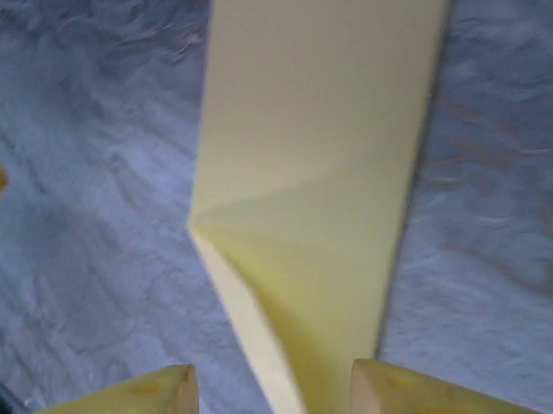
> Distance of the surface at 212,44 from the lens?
190 mm
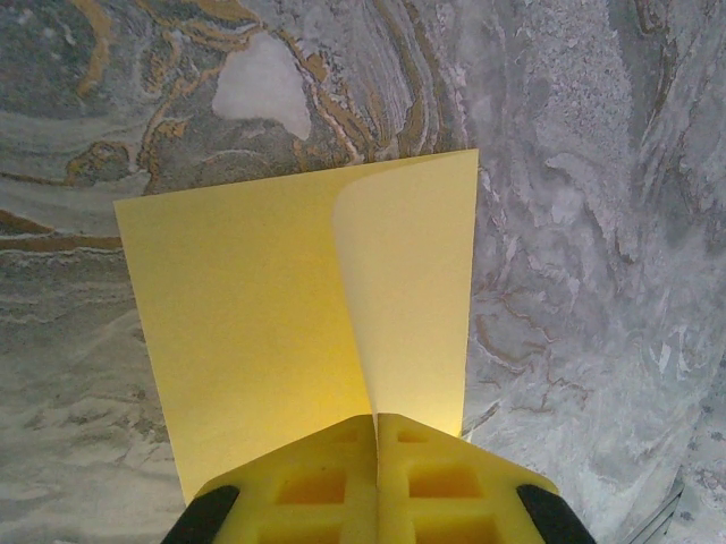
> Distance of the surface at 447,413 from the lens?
162 mm
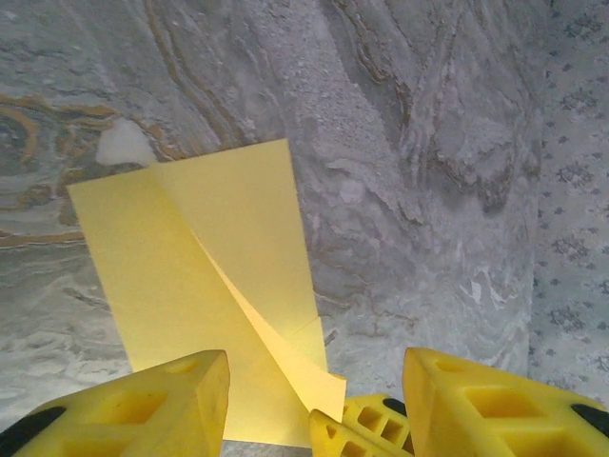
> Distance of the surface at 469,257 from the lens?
372 mm
